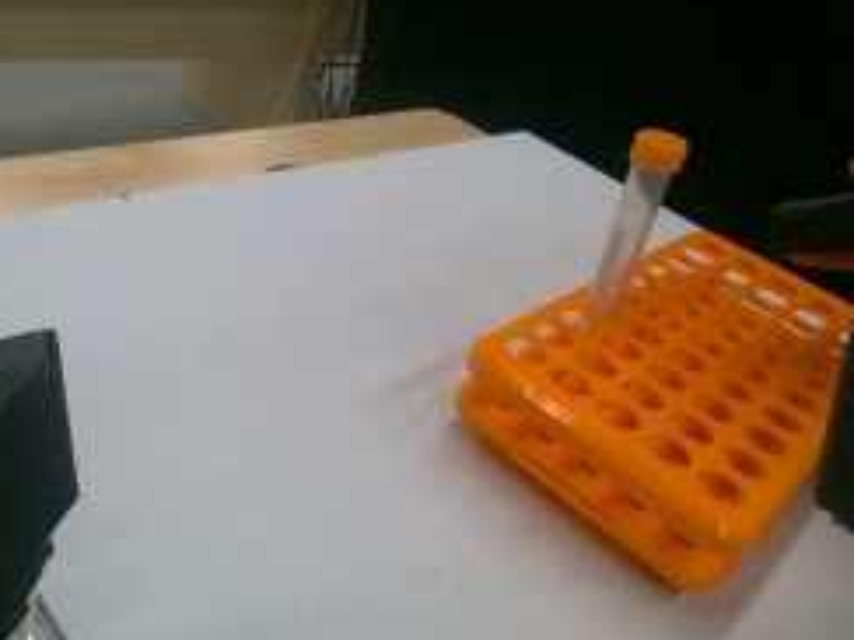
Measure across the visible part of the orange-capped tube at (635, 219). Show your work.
True size ≈ 8.5 cm
Endpoints: (603, 316), (665, 130)
Apparent size = sqrt((665 - 603)^2 + (316 - 130)^2) = 196 px
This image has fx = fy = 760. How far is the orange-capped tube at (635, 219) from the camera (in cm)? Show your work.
Depth = focal length * true size / apparent size = 760 * 8.5 / 196 = 33.0 cm
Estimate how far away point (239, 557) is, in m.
0.26
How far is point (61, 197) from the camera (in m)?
0.46
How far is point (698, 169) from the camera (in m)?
1.16
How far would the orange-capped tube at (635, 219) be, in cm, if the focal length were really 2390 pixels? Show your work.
Depth = focal length * true size / apparent size = 2390 * 8.5 / 196 = 103.6 cm
